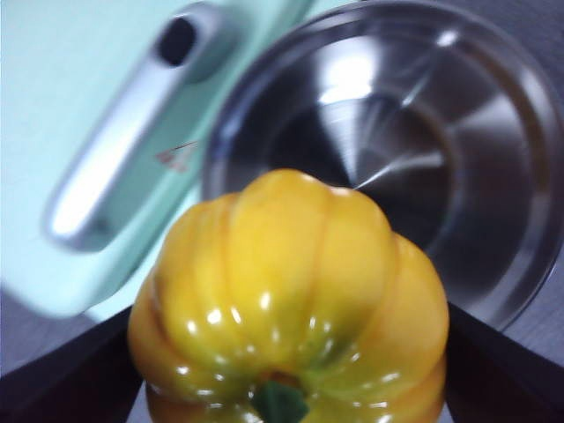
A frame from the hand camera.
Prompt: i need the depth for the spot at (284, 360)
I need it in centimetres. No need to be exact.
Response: Close to 8 cm.

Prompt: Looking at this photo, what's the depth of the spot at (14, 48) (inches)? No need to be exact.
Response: Around 9 in.

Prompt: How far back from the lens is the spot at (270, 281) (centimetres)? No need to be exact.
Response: Depth: 8 cm.

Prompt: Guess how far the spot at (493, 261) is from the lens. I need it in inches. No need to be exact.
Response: 7 in or so.

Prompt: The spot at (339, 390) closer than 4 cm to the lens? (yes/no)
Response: No.

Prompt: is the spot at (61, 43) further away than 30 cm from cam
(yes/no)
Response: No.

